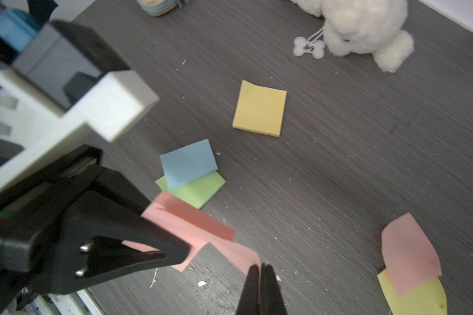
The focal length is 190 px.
To centre the pink page near (412, 261) in the frame, would a right or left pan of the camera help? Answer in JSON. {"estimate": "right"}
To push the yellow paper page near (421, 307) off the nearer of the photo's left and right edges, which side of it do I poke, right or left? Answer in JSON. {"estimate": "left"}
Measuring x from the photo's centre, increasing to the left, is the pink page near (412, 261)'s horizontal error negative or positive? Answer in JSON. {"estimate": "negative"}
